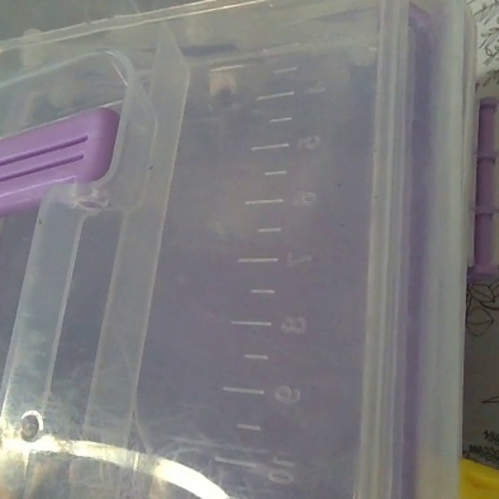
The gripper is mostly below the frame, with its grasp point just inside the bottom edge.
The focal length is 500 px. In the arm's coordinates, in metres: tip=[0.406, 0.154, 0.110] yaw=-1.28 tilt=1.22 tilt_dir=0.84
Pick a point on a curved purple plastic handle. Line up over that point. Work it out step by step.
Curved purple plastic handle: pixel (6, 176)
Spot straight below the gripper: (198, 492)
Error right in the picture ≈ -0.016 m
Error up in the picture ≈ 0.071 m
Picture right, in the arm's axes = (cos(yaw), sin(yaw)) = (cos(-1.28), sin(-1.28)) = (0.287, -0.958)
Picture up, in the arm's axes = (-sin(yaw), cos(yaw)) = (0.958, 0.287)
Move = error right * picture right + error up * picture up = -0.016 * (0.287, -0.958) + 0.071 * (0.958, 0.287) = (0.063, 0.036) m
Goal = tip + move = (0.406, 0.154) + (0.063, 0.036) = (0.469, 0.190) m
Distance to move = sqrt(0.063^2 + 0.036^2) = 0.073 m
Lined up before the move (within 0.02 m)? 0.073 >= 0.02, so no
